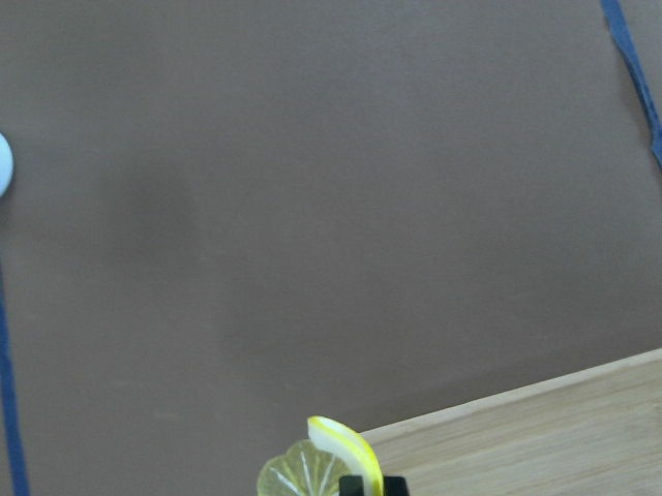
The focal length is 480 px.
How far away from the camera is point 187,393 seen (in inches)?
11.82

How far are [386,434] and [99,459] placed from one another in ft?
0.607

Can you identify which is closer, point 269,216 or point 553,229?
point 553,229

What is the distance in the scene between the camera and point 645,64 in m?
0.277

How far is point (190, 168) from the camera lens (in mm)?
314

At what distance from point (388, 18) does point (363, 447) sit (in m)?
0.258

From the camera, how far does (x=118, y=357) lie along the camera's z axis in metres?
0.310

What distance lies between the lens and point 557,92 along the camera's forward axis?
283 millimetres

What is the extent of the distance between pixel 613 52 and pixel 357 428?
0.268 meters

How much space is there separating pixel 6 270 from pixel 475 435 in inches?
12.58

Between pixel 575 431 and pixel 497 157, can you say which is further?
pixel 497 157

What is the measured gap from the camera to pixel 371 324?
0.286m

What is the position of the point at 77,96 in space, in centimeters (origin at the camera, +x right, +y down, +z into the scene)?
(-17.8, -10.5, 33.2)

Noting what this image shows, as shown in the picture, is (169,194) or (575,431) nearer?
(575,431)

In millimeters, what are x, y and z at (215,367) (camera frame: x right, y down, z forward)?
(-73, 76, 299)

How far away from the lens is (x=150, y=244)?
12.34 inches

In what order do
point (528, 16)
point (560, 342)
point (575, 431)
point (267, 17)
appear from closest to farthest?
point (575, 431) < point (560, 342) < point (528, 16) < point (267, 17)

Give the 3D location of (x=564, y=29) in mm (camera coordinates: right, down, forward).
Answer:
(139, -131, 286)

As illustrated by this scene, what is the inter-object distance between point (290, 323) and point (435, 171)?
0.423ft

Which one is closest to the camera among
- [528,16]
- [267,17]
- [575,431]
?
[575,431]

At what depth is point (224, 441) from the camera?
293mm

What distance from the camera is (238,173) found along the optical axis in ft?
1.013

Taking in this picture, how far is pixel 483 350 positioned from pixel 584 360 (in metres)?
0.055
